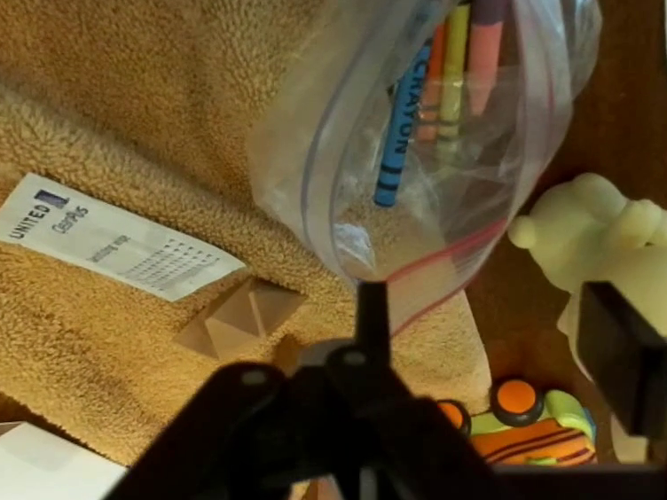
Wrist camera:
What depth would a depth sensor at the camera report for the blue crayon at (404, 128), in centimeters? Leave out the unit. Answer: 22.2
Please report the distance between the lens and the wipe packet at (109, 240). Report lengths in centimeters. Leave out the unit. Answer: 24.2
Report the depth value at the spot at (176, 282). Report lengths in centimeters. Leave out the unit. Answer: 27.1
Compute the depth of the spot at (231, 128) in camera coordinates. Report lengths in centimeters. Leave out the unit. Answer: 23.1
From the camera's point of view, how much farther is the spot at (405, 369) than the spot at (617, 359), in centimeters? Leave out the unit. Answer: 18.8
